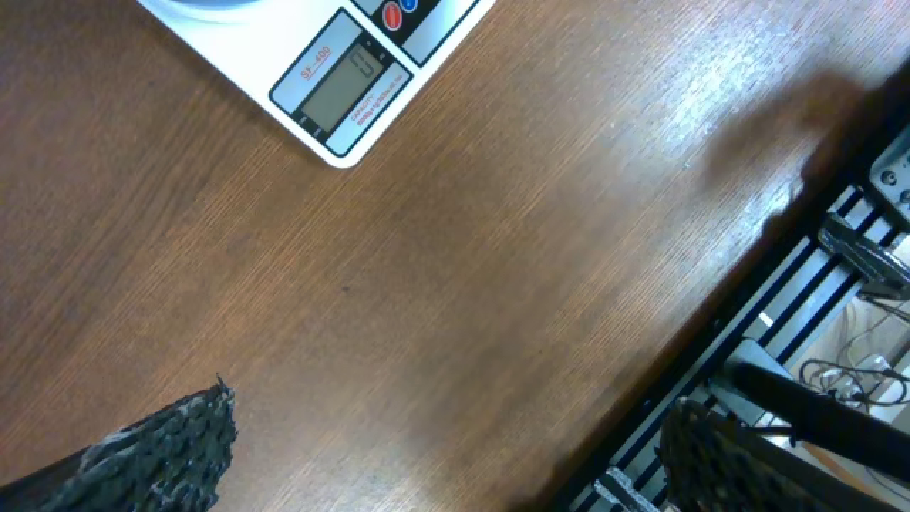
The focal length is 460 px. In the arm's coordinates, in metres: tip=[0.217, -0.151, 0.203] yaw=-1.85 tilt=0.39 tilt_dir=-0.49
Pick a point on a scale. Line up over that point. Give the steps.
Scale: at (349, 86)
Going straight down, the gripper lands at: (426, 282)
Error right in the image ~ -0.047 m
Error up in the image ~ 0.121 m
Image right, in the arm's axes = (cos(yaw), sin(yaw)) = (cos(-1.85), sin(-1.85)) = (-0.276, -0.961)
Image up, in the arm's axes = (-sin(yaw), cos(yaw)) = (0.961, -0.276)
Move = error right * image right + error up * image up = -0.047 * (-0.276, -0.961) + 0.121 * (0.961, -0.276) = (0.129, 0.012) m
Goal = tip + move = (0.217, -0.151) + (0.129, 0.012) = (0.346, -0.139) m
Length of the move = sqrt(0.129**2 + 0.012**2) = 0.130 m
Lined up before moving (within 0.02 m)? 0.130 >= 0.02, so no
